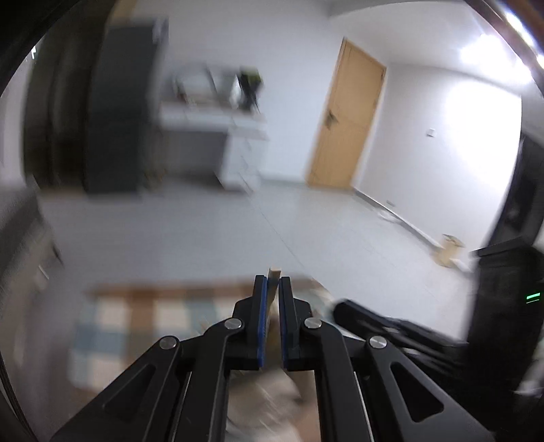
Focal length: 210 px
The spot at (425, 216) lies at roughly 2093 mm from the camera.
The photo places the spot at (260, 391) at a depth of 204 mm.
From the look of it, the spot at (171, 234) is 1161 mm from the camera.
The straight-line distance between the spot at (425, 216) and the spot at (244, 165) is 2214 mm.
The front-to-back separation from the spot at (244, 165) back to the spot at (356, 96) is 465 mm.
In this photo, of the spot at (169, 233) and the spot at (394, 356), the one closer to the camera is the spot at (394, 356).
